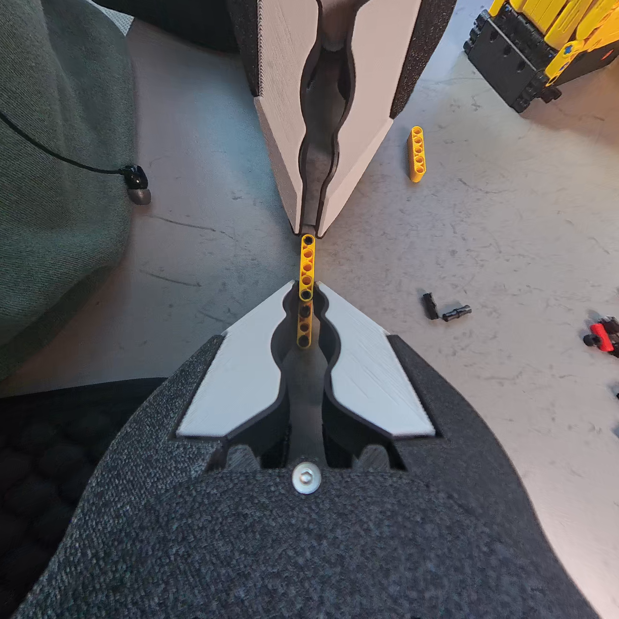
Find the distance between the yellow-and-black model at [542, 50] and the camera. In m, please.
0.175 m
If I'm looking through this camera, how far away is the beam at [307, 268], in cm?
14.8 cm
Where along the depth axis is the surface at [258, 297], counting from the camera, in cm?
15.3 cm
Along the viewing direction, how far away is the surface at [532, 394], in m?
0.145 m
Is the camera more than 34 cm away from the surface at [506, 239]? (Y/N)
N
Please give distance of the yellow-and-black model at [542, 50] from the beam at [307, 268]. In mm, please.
220 mm
